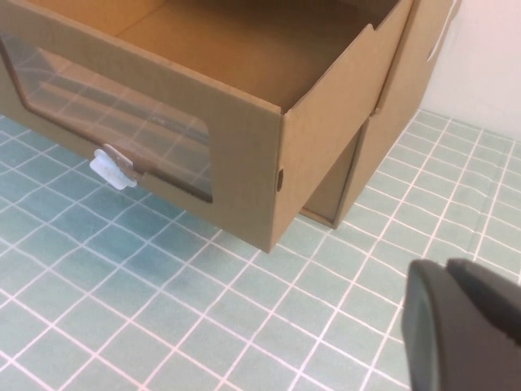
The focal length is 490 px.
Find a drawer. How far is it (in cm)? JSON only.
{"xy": [225, 103], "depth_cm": 25.6}
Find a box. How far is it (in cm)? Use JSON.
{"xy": [335, 195], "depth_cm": 51.3}
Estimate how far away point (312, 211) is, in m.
0.545
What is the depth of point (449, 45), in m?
0.702
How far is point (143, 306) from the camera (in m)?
0.436
